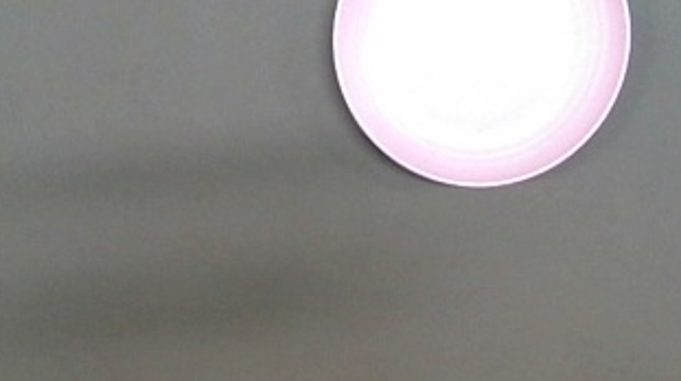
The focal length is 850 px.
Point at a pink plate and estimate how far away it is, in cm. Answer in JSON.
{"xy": [482, 29], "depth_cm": 57.5}
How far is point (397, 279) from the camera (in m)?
0.614
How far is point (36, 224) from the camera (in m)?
0.616
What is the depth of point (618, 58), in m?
0.565
